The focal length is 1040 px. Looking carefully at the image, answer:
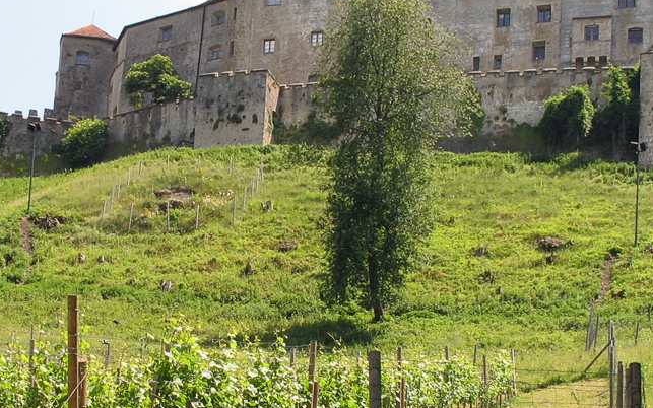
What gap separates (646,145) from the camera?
1774 inches

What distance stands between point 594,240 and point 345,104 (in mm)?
10186

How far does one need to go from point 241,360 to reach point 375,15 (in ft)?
68.8

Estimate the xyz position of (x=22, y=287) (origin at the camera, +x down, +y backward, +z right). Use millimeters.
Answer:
(2637, -32630, -9557)

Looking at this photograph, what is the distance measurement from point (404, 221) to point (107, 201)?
16.3m

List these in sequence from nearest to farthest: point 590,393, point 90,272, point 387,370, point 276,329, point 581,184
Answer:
point 387,370
point 590,393
point 276,329
point 90,272
point 581,184

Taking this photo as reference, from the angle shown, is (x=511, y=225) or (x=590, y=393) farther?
(x=511, y=225)

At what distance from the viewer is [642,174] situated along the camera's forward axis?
43.3m

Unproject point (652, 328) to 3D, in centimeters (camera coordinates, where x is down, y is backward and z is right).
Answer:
(309, -2606, 811)

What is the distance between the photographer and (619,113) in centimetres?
4669

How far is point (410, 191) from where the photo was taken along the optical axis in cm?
3028

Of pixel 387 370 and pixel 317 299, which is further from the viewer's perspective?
pixel 317 299

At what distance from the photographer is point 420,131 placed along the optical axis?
31422 millimetres

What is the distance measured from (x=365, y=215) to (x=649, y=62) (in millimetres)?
22201

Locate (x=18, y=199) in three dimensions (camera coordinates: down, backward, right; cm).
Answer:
(-20, -4621, -1372)

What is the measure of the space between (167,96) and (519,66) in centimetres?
1996

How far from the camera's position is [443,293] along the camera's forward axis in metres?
31.9

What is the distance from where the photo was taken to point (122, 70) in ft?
222

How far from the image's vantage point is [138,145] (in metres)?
55.5

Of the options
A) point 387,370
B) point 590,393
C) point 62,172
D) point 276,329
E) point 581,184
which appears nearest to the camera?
point 387,370

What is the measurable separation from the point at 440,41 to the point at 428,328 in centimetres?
1042

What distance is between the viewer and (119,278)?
111ft

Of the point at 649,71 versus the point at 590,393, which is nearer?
the point at 590,393
